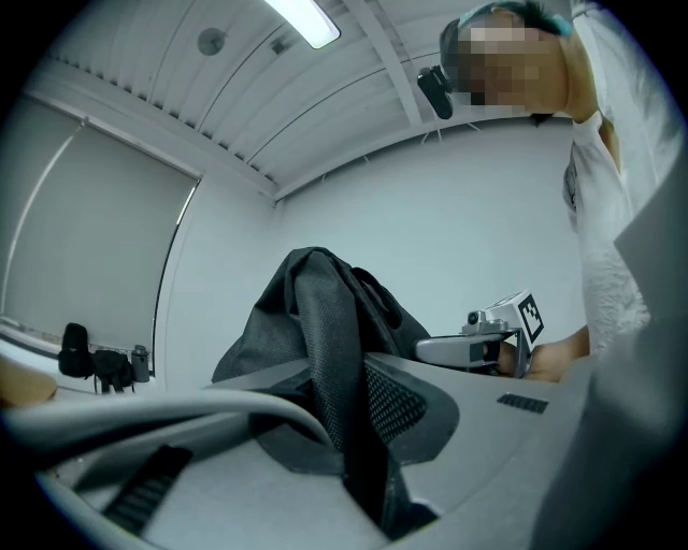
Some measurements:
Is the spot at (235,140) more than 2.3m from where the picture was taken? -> no
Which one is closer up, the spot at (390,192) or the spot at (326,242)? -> the spot at (390,192)
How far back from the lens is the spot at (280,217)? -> 2.03m
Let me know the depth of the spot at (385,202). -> 1.25m
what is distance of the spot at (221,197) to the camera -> 1.45m
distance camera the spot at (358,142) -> 1.35m
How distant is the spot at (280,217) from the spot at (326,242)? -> 1.01m
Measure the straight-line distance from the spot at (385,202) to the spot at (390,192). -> 0.10m
